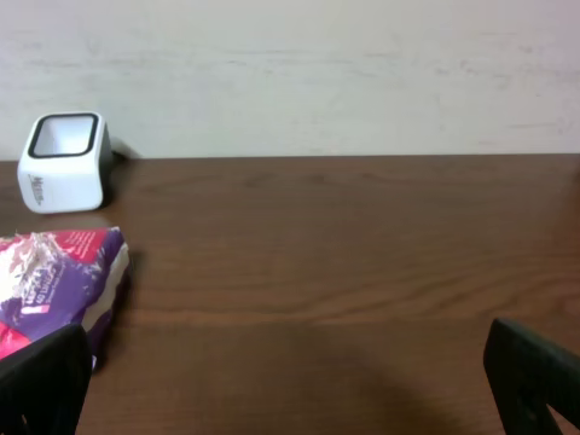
depth from camera for the point at [543, 401]
I need it in centimetres. Digits only.
Answer: 8.3
How far is the point at [344, 183] from me, looking through this camera in centimetres? Digits only.
Answer: 53.0
Tell me which of the point at [528, 230] and the point at [309, 152] is more distant from the lens.
Answer: point at [309, 152]
how far apart the point at [344, 183] and the point at [299, 52]
I need it in centimetres. Digits only.
Answer: 18.8
Straight-line distance, the point at [528, 230] to the point at [247, 208] in centimetres? Digits only.
Answer: 31.9
What's the distance from my viewpoint to the point at [247, 208] in centimetres? Digits only.
Answer: 46.9
Does the point at [290, 230] sit beyond the 30 cm mark from the camera?
Answer: yes
